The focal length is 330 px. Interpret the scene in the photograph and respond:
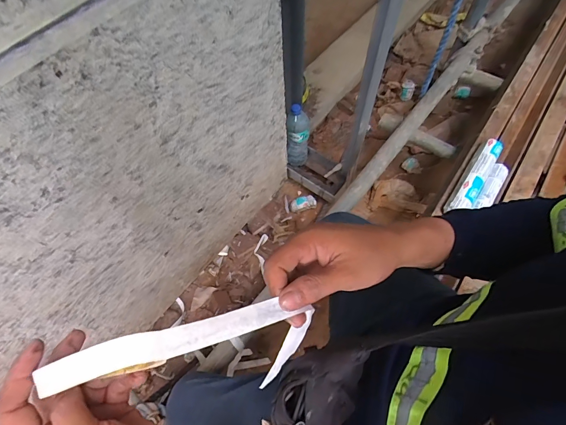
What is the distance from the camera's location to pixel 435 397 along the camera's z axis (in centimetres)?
27.3

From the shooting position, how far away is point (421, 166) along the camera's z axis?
4.423ft

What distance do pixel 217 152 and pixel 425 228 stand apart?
560 millimetres

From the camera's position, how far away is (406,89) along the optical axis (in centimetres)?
152.3

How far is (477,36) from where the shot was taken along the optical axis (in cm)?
121.3

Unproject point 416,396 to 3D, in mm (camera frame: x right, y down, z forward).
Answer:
(116, 160, 292)

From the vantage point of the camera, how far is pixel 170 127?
1.978 feet

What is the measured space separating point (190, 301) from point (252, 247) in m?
0.277

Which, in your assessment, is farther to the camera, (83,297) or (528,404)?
(83,297)

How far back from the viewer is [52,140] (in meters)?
0.439

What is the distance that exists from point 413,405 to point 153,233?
0.626m

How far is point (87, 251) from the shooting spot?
1.997 feet

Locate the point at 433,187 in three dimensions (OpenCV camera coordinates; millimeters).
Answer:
(581, -97, 1297)

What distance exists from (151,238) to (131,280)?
0.119m

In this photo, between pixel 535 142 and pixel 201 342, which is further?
pixel 535 142

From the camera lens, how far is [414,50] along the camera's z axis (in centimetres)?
167.4

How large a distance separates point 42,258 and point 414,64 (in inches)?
68.51

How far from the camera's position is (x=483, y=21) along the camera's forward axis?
1.159 m

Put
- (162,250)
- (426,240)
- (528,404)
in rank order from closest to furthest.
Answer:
(528,404)
(426,240)
(162,250)

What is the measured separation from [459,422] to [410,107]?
60.53 inches

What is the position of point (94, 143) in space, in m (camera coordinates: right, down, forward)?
(-0.285, -0.103, 0.493)

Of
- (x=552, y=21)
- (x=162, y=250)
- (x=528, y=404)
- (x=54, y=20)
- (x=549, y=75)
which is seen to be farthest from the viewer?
(x=552, y=21)

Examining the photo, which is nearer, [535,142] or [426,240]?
[426,240]
